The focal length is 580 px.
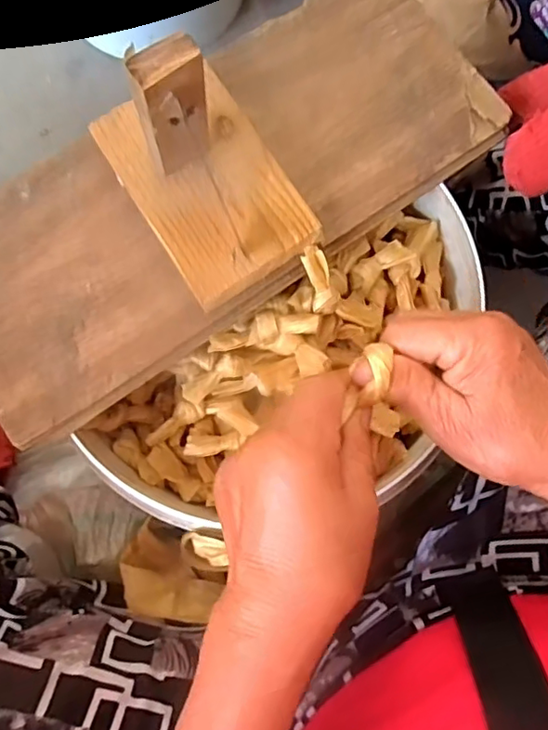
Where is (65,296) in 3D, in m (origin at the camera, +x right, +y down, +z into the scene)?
(-0.135, -0.044, 0.374)

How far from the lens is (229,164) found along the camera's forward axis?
366 mm

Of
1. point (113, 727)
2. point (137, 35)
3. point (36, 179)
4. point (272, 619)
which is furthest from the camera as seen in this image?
point (137, 35)

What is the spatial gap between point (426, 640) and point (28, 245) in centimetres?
34.2

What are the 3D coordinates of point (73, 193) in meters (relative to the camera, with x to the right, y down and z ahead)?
(-0.133, -0.114, 0.386)

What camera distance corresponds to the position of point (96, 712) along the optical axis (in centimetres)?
33.3

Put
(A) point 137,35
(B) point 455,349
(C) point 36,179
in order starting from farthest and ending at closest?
1. (A) point 137,35
2. (C) point 36,179
3. (B) point 455,349

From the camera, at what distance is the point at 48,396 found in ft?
1.18

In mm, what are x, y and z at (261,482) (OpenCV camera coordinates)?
(-6, 52, 256)

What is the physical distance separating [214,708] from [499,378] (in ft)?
0.62

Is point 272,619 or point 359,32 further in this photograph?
point 359,32

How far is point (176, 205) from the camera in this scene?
361mm

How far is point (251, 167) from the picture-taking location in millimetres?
366

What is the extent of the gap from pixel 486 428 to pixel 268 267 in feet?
0.54

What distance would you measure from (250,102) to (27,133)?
1.613 ft

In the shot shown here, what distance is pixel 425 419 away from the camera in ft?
0.92

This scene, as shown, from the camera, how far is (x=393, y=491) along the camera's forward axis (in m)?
0.39

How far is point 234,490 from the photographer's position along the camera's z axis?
0.887 feet

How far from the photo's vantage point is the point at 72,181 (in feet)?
1.27

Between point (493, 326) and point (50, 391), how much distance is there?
260mm

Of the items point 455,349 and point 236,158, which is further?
point 236,158

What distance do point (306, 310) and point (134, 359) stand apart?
11.7 centimetres

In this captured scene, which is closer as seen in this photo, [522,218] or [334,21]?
[334,21]
